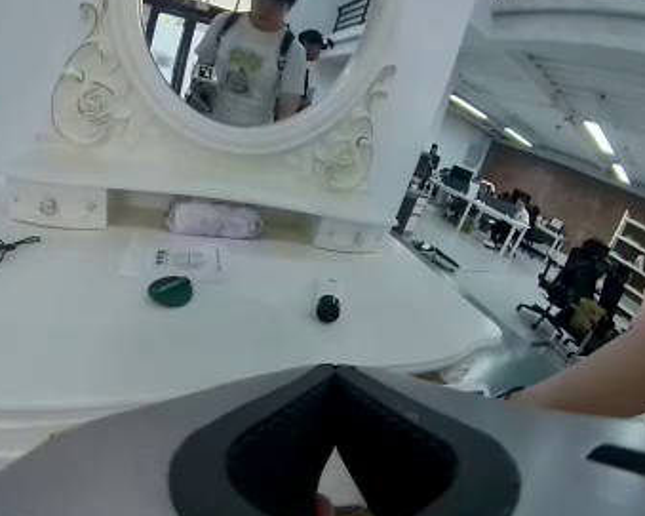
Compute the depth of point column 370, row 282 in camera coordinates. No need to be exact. It's roughly 53 cm from the lens.
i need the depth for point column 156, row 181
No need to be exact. Estimated at 41 cm.
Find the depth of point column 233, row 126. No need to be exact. About 50 cm.
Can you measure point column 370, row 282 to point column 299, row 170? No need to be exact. Approximately 28 cm.
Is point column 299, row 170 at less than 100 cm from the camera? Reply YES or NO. YES
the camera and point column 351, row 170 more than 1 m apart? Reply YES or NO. NO
